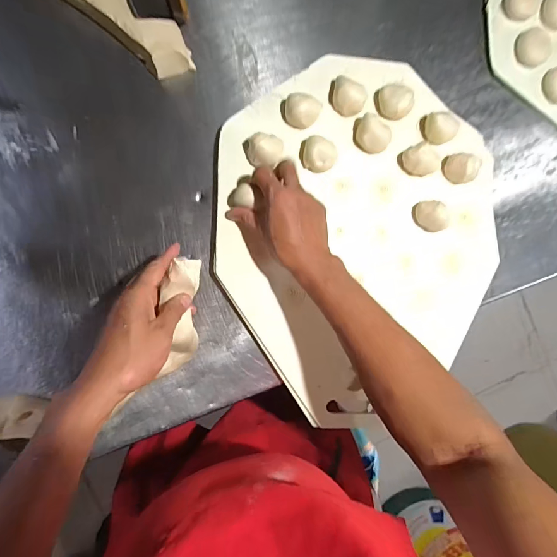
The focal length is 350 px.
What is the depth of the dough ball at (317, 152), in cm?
48.5
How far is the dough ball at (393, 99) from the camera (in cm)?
50.0
